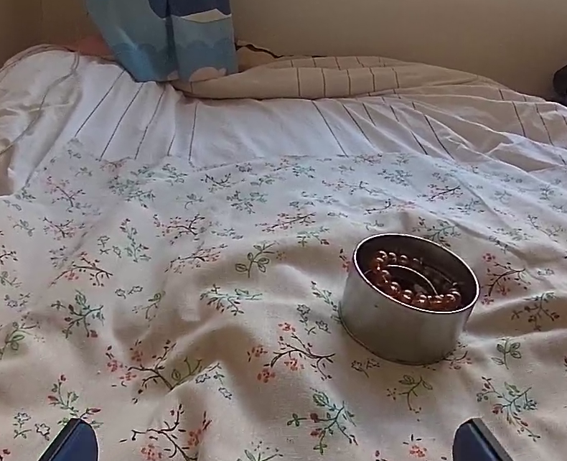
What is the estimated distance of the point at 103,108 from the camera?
28.35 inches

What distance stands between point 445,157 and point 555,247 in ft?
1.08

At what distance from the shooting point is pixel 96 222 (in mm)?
473

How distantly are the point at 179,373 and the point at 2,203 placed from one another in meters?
0.30

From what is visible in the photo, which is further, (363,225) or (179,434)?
(363,225)

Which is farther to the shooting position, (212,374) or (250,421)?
(212,374)

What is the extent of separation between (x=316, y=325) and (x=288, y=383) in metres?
0.07

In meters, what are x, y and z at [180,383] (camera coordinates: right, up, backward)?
(-0.068, -0.099, -0.271)

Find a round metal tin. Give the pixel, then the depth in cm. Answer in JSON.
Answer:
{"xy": [409, 306], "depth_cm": 27.4}

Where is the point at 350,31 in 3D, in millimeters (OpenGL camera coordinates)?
(175, 529, -1075)

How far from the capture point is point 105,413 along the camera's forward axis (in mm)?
246

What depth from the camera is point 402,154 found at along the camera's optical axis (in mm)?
645

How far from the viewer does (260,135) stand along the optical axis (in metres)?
0.75

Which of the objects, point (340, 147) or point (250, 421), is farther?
point (340, 147)

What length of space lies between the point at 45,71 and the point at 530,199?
0.83m

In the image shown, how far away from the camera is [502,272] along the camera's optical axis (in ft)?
1.16

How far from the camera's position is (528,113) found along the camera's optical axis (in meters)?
0.80

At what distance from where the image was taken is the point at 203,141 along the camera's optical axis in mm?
734
